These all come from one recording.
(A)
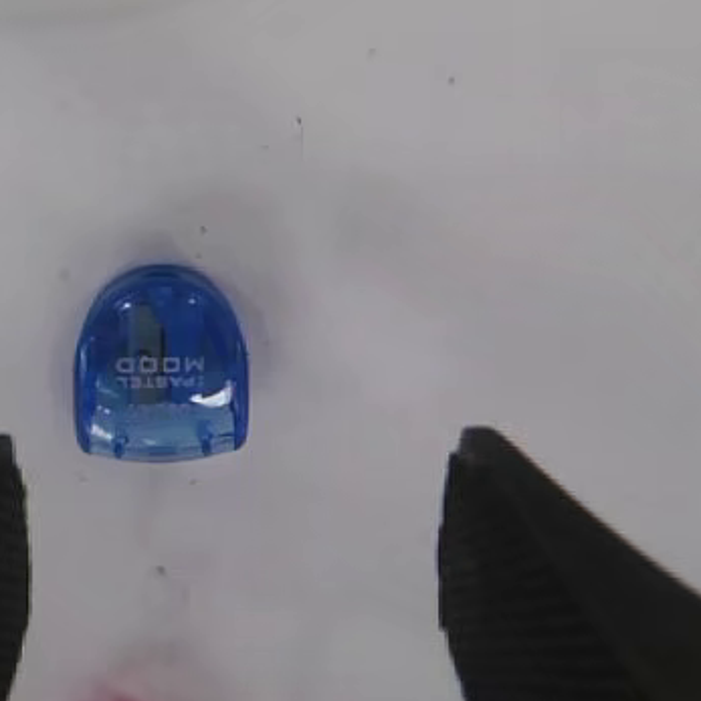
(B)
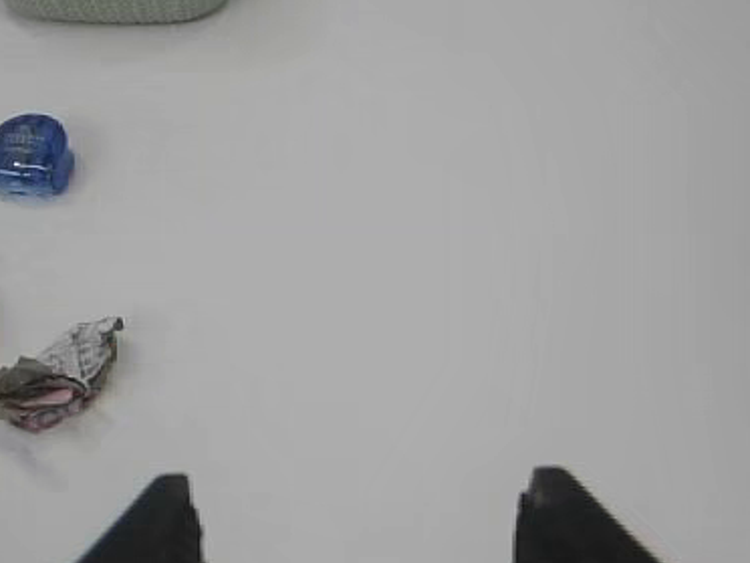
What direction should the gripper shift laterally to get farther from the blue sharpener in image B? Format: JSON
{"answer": "right"}

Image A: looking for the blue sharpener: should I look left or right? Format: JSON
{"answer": "left"}

